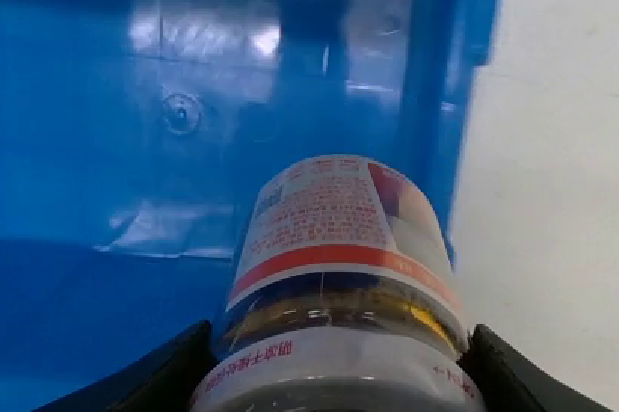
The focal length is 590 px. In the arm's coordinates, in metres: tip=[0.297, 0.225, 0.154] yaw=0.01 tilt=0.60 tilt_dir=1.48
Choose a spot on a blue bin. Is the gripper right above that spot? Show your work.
Blue bin: pixel (104, 68)
Spot straight below the gripper: (343, 338)
Offset right in the image: about -0.094 m
Offset up in the image: about 0.069 m
Image right, in the arm's axes = (cos(yaw), sin(yaw)) = (cos(0.01), sin(0.01)) = (1.000, 0.010)
Image up, in the arm's axes = (-sin(yaw), cos(yaw)) = (-0.010, 1.000)
Move = offset right * image right + offset up * image up = -0.094 * (1.000, 0.010) + 0.069 * (-0.010, 1.000) = (-0.095, 0.068) m
Target = tip + move = (0.297, 0.225) + (-0.095, 0.068) = (0.202, 0.293) m
Length of the move = sqrt((-0.095)^2 + 0.068^2) = 0.117 m
Lined up (within 0.02 m)? 0.117 >= 0.02, so no
